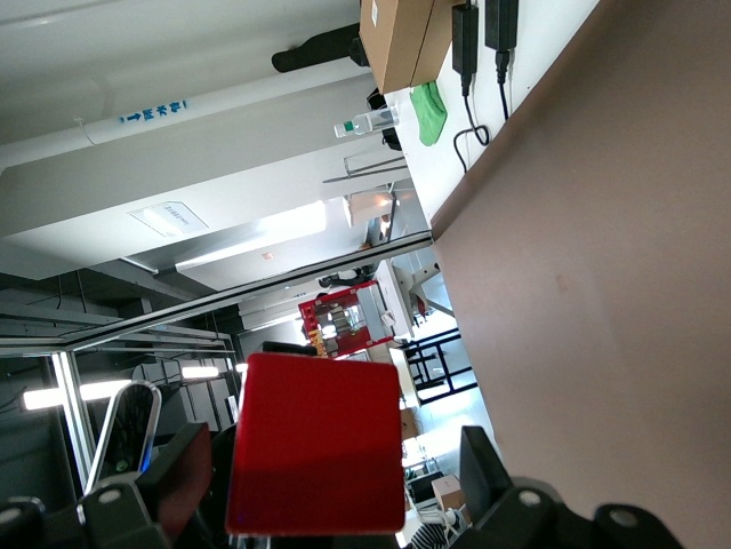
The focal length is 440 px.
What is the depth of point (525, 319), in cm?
89.9
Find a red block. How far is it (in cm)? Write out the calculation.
Location: (318, 471)
Edges: (235, 443), (400, 449)
Size in the image = √((400 − 235)² + (449 − 443)²) = 165 px
True size ≈ 5.3 cm
Depth = focal length × true size / size in the image = 440 × 5.3 / 165 = 14.1 cm
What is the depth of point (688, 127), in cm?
41.2
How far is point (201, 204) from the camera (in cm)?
289.4
